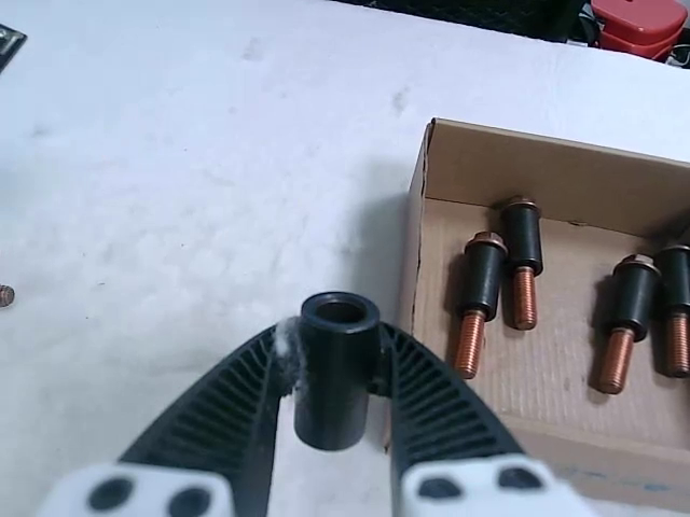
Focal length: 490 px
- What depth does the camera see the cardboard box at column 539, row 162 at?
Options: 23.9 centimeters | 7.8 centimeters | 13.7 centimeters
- 23.9 centimeters
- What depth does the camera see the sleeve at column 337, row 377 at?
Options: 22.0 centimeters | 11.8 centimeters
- 11.8 centimeters
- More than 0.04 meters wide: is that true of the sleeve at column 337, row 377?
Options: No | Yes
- No
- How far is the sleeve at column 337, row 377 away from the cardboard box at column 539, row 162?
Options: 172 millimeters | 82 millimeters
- 172 millimeters
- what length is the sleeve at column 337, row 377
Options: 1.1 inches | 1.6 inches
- 1.6 inches
